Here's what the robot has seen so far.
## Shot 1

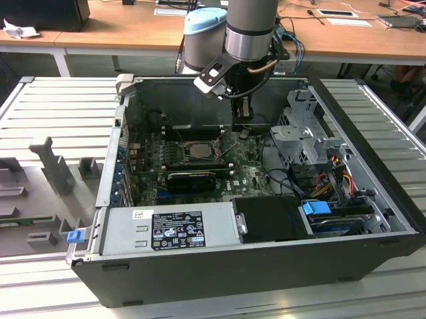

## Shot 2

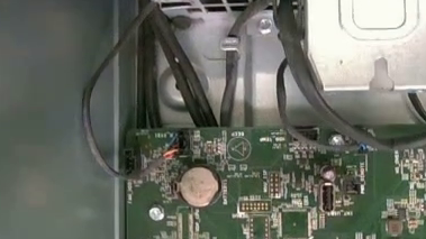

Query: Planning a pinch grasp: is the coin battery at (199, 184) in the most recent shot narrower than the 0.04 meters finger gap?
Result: yes
